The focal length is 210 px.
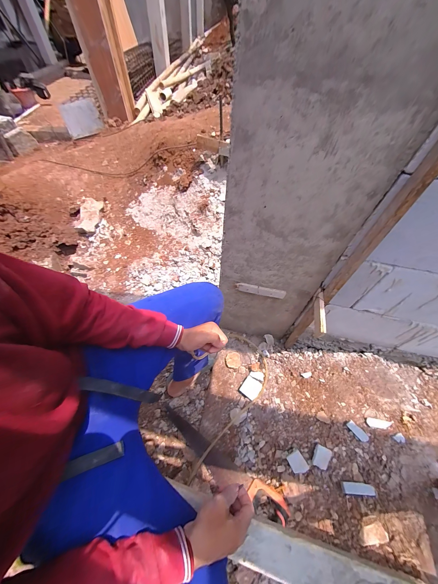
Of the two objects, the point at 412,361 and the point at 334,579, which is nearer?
the point at 334,579

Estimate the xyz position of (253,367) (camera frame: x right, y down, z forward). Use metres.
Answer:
(0.146, 0.322, 0.901)

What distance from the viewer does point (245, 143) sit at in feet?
1.243

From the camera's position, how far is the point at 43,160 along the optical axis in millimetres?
1443

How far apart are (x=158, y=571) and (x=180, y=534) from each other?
0.151ft

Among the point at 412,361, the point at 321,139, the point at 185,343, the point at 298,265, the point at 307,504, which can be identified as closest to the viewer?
the point at 321,139

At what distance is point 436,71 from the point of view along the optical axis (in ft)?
0.883

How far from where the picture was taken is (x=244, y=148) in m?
0.387

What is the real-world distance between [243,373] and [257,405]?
13.2 cm

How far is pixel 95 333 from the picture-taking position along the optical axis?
1.293 feet

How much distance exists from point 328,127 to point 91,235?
1316 millimetres

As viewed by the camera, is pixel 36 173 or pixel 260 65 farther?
pixel 36 173

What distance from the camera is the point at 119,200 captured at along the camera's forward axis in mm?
1344

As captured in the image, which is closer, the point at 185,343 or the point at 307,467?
the point at 185,343

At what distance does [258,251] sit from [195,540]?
1.864ft

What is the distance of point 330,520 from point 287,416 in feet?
0.921

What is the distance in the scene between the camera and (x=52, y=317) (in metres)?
0.309

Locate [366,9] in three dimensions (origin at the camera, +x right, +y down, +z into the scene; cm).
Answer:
(16.9, -32.3, 24.2)

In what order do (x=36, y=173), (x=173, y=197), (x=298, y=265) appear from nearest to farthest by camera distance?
(x=298, y=265), (x=173, y=197), (x=36, y=173)

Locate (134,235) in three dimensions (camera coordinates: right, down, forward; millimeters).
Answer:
(-511, -341, 1274)

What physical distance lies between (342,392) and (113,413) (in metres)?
0.793

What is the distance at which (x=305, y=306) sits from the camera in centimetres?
74.1

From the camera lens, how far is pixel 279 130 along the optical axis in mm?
352
